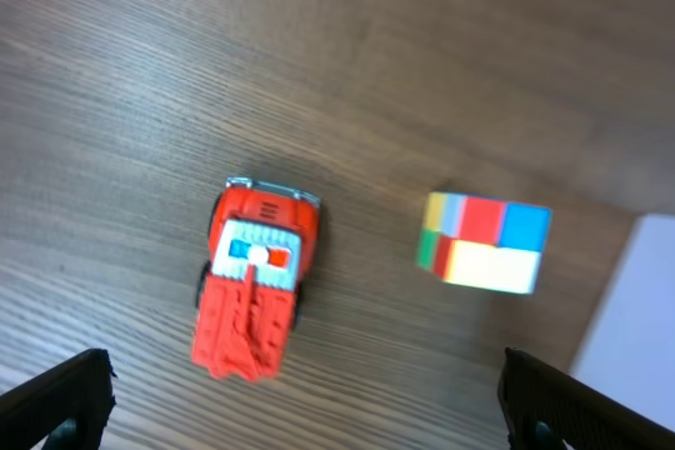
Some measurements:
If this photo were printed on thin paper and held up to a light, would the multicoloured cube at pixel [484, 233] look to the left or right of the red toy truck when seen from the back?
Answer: left
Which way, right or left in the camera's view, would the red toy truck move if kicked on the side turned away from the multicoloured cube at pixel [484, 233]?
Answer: right
